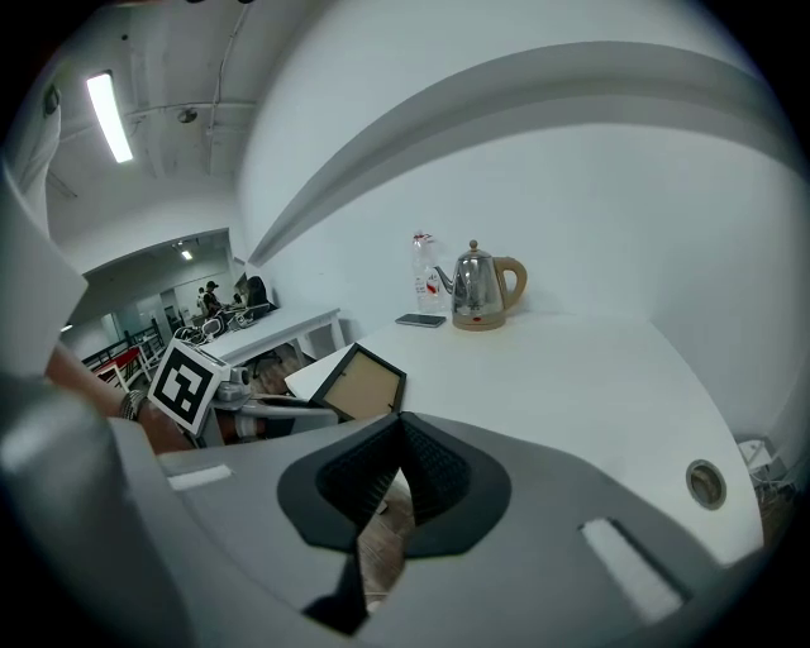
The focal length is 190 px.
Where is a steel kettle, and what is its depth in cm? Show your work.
Pixel: (482, 300)
Edges: (455, 326), (490, 256)
Apparent size = √((490 − 455)² + (326 − 256)²) = 78 px
True size ≈ 22.3 cm
Depth = focal length × true size / apparent size = 190 × 22.3 / 78 = 54.3 cm
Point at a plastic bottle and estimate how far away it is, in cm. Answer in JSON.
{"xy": [425, 277], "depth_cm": 69.2}
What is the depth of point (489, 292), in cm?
48.9
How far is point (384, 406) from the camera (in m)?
0.278
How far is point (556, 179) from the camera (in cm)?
37.7
